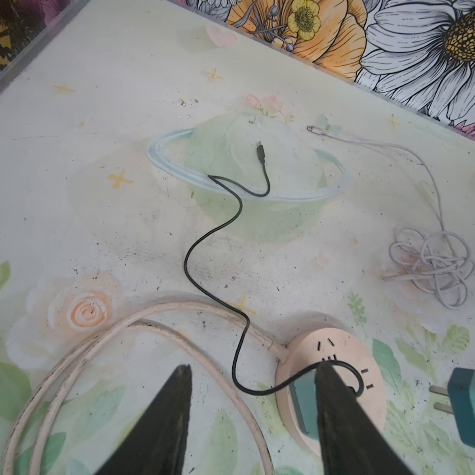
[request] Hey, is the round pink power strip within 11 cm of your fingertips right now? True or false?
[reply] false
